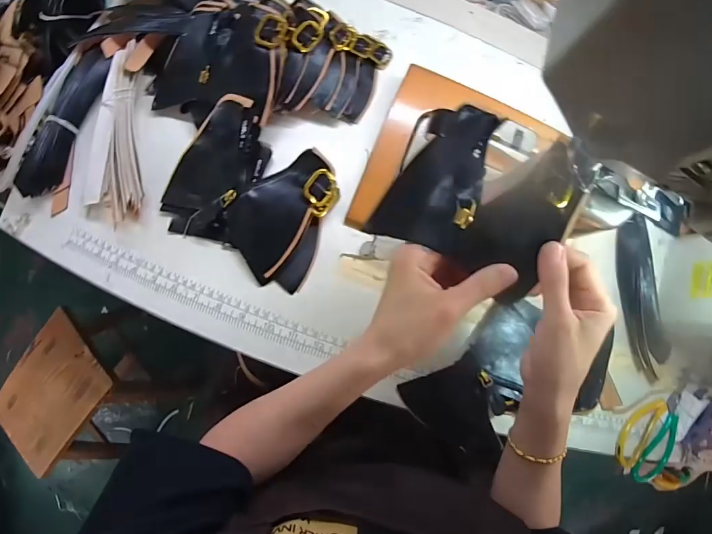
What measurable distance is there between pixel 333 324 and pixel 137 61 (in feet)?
1.192

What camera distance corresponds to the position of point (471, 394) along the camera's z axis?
385 mm

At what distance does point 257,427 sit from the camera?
0.998 feet

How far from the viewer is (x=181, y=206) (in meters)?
0.393

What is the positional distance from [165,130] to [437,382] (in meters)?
0.396

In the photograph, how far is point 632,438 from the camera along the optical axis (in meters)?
0.399

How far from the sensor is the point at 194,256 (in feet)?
1.295

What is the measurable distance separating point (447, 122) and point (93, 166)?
1.202ft

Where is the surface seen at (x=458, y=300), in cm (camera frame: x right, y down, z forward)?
(6.6, 2.2, 26.2)

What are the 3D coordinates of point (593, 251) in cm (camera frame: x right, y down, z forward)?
(27.7, -1.8, 43.0)

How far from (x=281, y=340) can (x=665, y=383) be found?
1.572 feet

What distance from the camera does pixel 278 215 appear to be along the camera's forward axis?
1.258ft

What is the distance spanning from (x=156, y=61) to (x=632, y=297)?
0.632m

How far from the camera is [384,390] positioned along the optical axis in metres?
0.389

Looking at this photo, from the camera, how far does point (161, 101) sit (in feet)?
1.305

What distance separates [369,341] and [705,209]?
0.742 ft

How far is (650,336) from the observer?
0.408 m

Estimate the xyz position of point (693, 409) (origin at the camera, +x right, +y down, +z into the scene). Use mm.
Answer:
(451, 201, 402)
